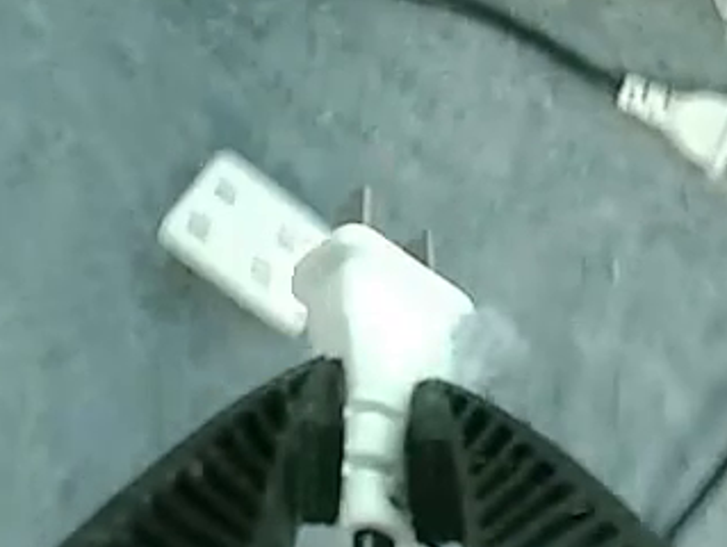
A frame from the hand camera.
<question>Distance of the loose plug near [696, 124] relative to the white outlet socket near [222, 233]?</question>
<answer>144 mm</answer>
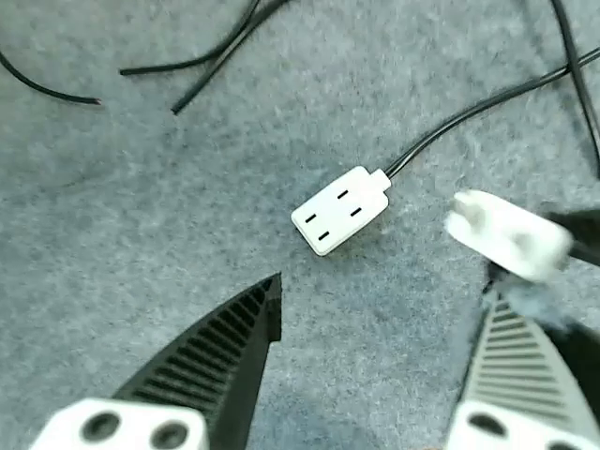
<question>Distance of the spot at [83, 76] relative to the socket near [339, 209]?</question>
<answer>178 mm</answer>
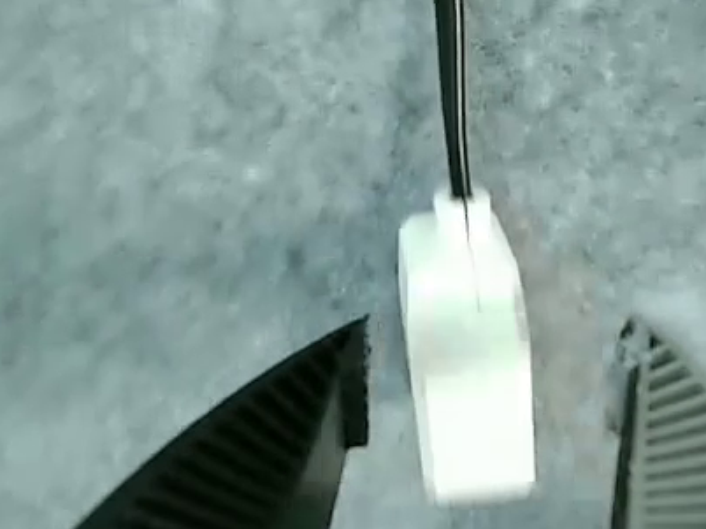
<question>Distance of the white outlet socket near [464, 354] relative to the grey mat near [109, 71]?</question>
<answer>74 mm</answer>
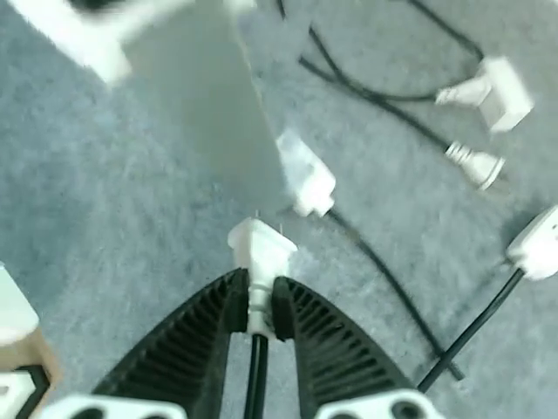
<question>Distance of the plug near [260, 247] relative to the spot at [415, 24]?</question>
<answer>288 mm</answer>
